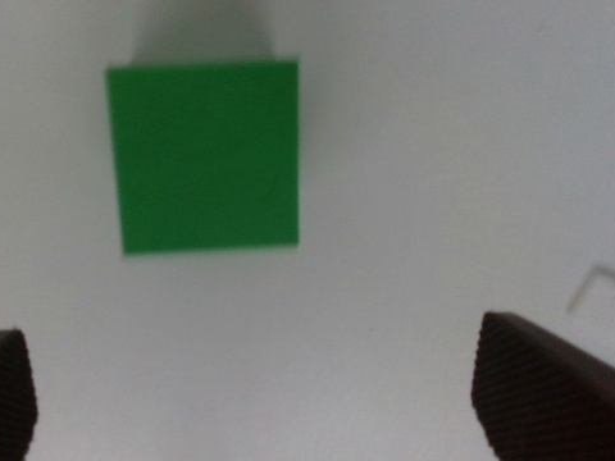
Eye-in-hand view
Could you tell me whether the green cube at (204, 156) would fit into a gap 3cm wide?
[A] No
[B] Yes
[A] No
